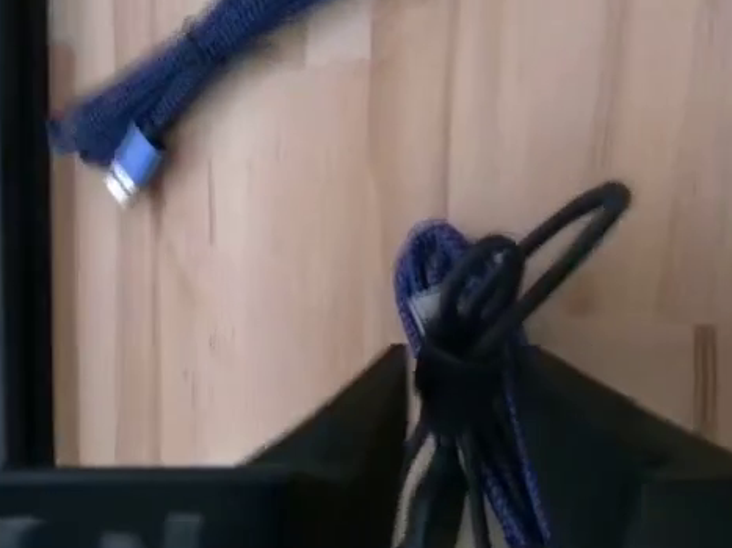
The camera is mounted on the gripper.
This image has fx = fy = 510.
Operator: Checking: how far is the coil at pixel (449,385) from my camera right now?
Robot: about 10.5 cm
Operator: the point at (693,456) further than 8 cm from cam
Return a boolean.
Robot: false
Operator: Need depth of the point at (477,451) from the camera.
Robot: about 10.8 cm
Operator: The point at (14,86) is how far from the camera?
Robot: about 21.7 cm
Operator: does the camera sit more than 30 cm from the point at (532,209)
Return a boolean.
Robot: false
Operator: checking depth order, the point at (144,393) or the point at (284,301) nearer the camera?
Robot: the point at (284,301)
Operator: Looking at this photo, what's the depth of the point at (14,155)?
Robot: about 21.7 cm
